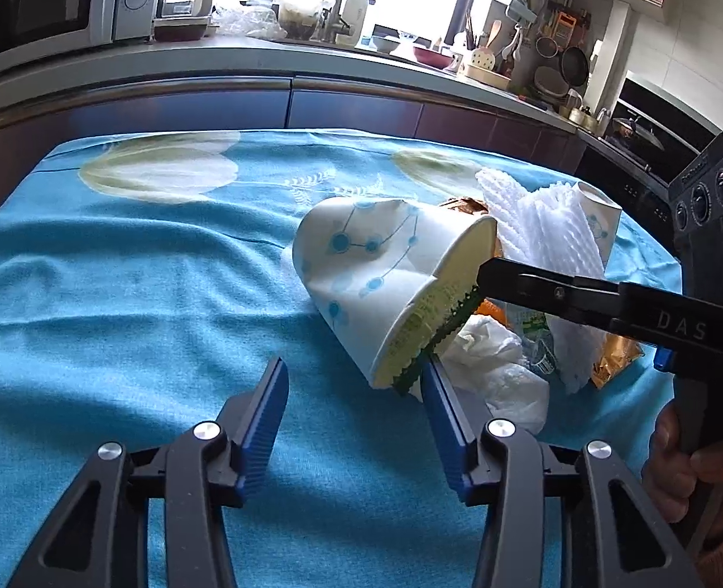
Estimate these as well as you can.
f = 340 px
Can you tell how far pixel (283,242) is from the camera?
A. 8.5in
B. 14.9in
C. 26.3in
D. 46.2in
A
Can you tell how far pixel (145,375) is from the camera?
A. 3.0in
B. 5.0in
B
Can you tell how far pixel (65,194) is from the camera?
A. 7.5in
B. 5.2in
A
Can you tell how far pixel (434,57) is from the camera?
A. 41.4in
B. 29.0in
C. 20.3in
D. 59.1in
A
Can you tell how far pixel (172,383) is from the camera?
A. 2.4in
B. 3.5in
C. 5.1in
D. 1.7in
C
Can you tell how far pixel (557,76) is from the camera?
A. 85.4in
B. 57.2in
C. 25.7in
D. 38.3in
B
